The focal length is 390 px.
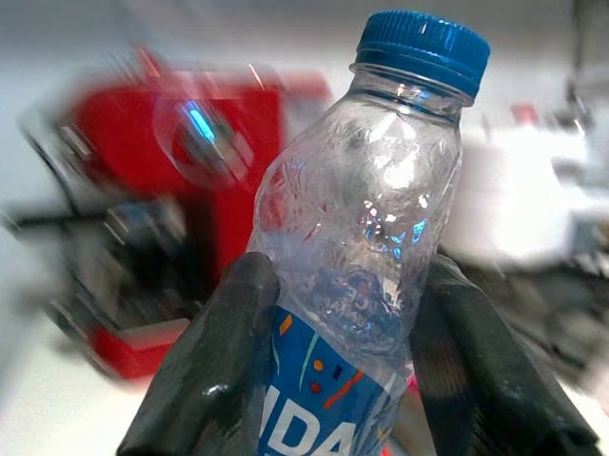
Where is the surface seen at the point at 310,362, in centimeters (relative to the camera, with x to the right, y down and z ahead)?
(0.1, 2.9, 8.4)

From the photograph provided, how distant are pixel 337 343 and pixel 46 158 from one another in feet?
1.484

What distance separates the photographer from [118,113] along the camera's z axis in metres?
0.305

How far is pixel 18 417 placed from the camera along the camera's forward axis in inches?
12.52

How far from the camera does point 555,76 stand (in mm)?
840

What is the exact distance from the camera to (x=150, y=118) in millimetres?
309

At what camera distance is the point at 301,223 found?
0.091 metres

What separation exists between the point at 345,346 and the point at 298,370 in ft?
0.039

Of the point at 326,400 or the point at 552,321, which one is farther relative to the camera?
the point at 552,321

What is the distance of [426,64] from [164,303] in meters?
0.382

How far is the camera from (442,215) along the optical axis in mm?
90

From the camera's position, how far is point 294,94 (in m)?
0.351

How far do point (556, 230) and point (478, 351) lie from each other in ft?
1.671

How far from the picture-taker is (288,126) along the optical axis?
358 mm

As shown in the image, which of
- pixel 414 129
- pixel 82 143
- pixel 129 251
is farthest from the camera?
pixel 129 251

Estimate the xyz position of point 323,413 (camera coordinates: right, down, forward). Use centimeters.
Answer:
(0.4, 4.2, 8.7)

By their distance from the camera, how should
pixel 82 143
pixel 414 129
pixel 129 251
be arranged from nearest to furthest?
pixel 414 129 → pixel 82 143 → pixel 129 251

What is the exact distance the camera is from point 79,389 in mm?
351

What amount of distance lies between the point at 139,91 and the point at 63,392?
274mm

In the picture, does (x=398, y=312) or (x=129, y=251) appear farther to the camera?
(x=129, y=251)

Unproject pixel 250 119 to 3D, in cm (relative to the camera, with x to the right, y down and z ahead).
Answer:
(-4.9, -9.4, 33.7)

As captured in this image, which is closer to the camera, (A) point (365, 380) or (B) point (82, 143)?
(A) point (365, 380)

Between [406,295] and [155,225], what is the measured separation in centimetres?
36.0
